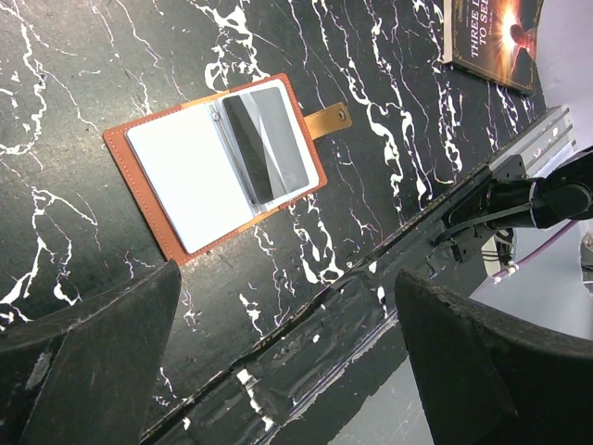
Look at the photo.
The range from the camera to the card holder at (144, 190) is 9.7 in.
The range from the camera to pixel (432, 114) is 16.7 in.
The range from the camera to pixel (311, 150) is 12.7 in.
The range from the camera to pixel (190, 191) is 10.3 in.
